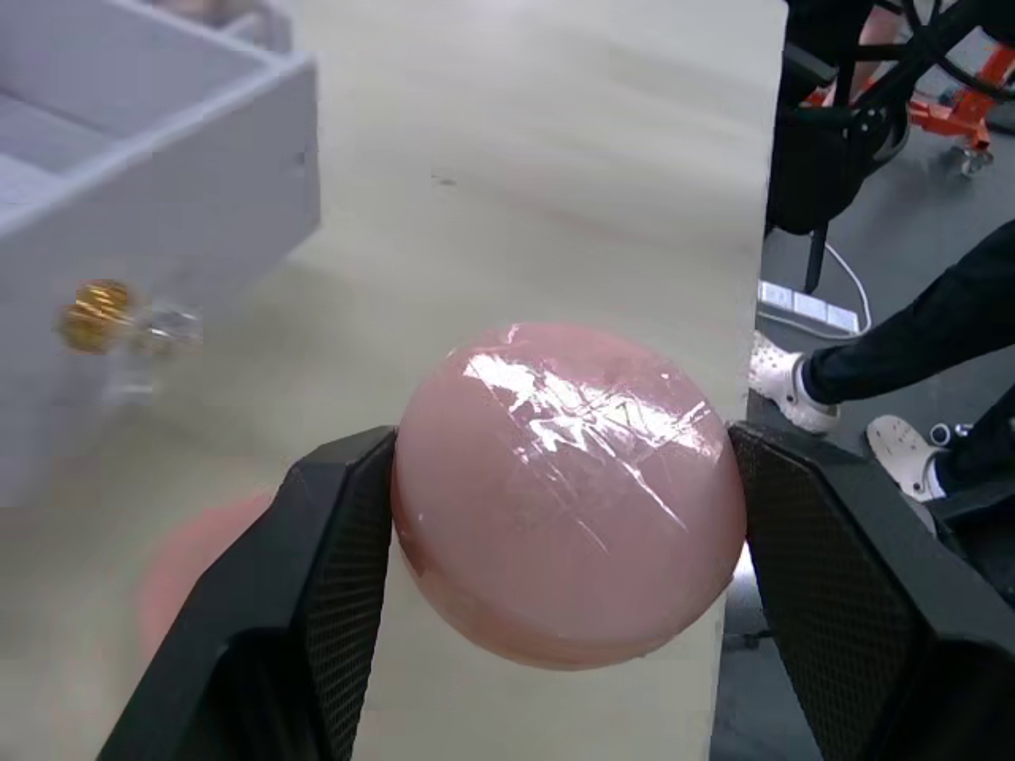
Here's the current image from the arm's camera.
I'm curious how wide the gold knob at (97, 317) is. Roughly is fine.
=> 10 millimeters.
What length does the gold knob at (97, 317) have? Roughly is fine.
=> 15 millimeters.
